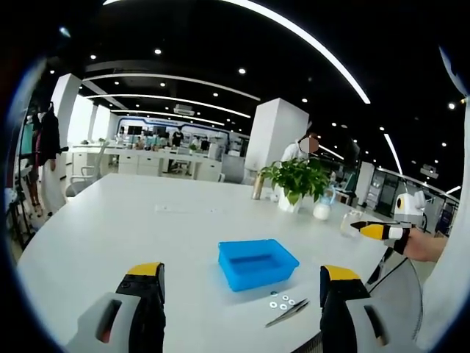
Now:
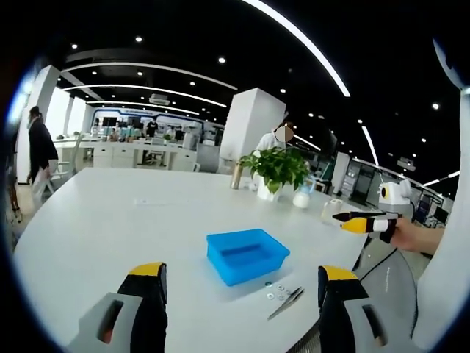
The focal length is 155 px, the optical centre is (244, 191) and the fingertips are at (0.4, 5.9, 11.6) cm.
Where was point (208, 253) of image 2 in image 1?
[219, 259]
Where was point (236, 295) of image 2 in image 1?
[240, 301]
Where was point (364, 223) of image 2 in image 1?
[381, 229]
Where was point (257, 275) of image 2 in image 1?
[264, 283]
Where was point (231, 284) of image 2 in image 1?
[237, 290]
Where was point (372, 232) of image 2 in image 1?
[388, 239]
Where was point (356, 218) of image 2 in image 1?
[373, 224]
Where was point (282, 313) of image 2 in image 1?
[282, 323]
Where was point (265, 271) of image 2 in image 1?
[273, 280]
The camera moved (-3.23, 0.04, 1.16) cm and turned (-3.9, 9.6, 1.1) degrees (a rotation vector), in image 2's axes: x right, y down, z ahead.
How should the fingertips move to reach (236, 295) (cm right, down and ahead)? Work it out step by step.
Same point in image 1: (240, 301)
Lens distortion: too large to triangulate
Estimated depth ≈ 24.8 cm
Right of the camera ≈ -1.6 cm
Down from the camera ≈ 19.8 cm
Offset = (right, down, depth) − fingertips = (-1.6, 19.8, 24.8) − (0.4, 5.9, 11.6) = (-2.0, 13.9, 13.2) cm
Between the fingers? no
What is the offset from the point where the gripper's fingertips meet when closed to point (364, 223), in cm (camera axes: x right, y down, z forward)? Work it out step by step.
Same point in image 1: (381, 229)
Lens distortion: too large to triangulate
Estimated depth ≈ 22.6 cm
Right of the camera ≈ 22.9 cm
Down from the camera ≈ 6.1 cm
Offset = (right, down, depth) − fingertips = (22.9, 6.1, 22.6) − (0.4, 5.9, 11.6) = (22.5, 0.2, 11.0) cm
Between the fingers? no
